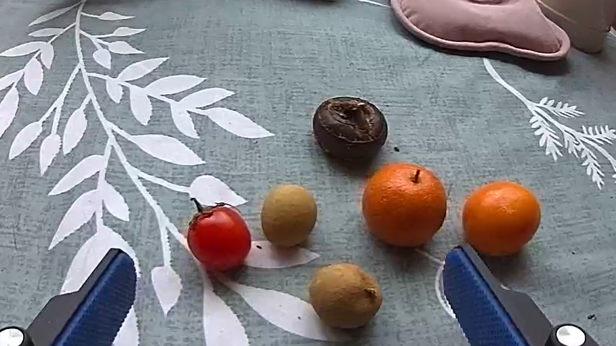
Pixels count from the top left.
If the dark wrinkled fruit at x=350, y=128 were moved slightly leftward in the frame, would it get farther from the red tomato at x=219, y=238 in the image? No
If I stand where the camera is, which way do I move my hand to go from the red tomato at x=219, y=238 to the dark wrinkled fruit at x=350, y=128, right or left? Right
